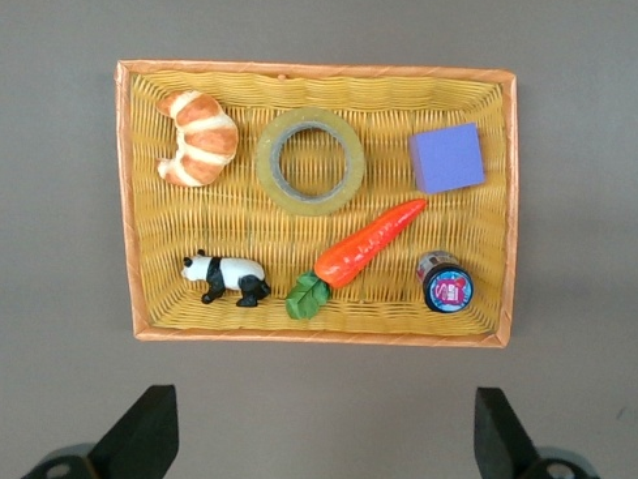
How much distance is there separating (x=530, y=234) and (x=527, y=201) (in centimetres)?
3.8

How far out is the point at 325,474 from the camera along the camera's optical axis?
0.63 m

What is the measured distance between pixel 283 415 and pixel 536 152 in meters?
0.43

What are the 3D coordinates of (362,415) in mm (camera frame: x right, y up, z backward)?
(53, -212, -613)

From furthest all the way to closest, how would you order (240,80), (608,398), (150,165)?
1. (608,398)
2. (150,165)
3. (240,80)

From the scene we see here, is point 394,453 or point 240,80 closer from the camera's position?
point 240,80

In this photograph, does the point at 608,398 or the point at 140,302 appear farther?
the point at 608,398

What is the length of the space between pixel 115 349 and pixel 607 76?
64.6cm

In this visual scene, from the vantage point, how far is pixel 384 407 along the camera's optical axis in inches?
23.98

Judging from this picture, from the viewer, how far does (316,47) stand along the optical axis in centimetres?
55.1

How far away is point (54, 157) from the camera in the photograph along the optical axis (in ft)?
1.93

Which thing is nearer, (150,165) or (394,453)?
(150,165)

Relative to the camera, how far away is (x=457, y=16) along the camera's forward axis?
1.753ft

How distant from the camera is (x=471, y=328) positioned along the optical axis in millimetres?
532

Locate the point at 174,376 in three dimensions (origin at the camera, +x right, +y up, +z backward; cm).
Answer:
(-17.1, -16.3, -61.9)

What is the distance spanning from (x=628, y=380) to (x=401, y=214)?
348mm

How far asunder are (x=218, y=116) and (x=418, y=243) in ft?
0.84

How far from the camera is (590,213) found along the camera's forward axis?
556mm

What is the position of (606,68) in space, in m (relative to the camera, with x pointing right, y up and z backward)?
(0.319, 0.190, -0.531)

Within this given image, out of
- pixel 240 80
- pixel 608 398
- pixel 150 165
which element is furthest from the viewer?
pixel 608 398

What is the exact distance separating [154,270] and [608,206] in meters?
0.51

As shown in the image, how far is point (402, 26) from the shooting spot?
541mm

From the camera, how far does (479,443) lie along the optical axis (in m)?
0.14
